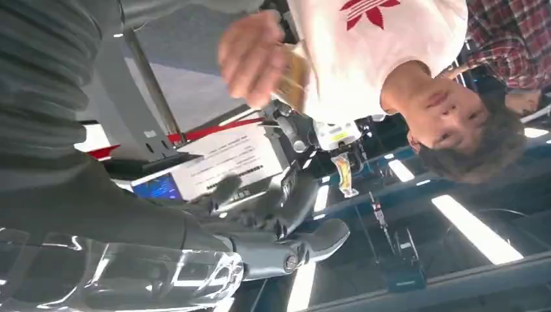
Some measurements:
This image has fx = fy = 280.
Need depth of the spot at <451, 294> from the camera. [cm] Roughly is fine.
The camera is 215 cm from the spot at <451, 294>.
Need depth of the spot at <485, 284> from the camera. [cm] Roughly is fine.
The camera is 209 cm from the spot at <485, 284>.
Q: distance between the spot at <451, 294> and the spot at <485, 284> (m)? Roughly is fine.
Looks like 0.25 m.
